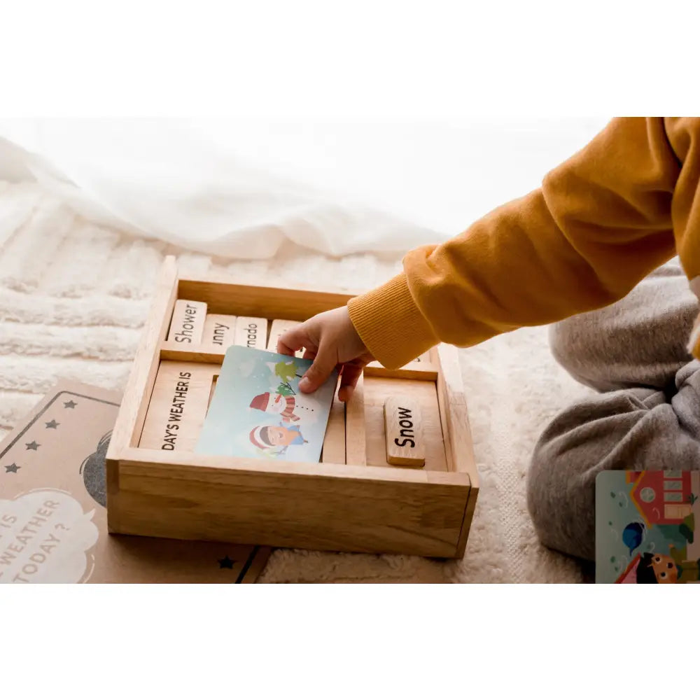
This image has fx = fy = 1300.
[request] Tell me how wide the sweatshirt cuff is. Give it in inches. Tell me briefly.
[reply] Around 2.1 inches across.
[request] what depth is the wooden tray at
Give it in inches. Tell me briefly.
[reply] The wooden tray sits about 32.0 inches away.
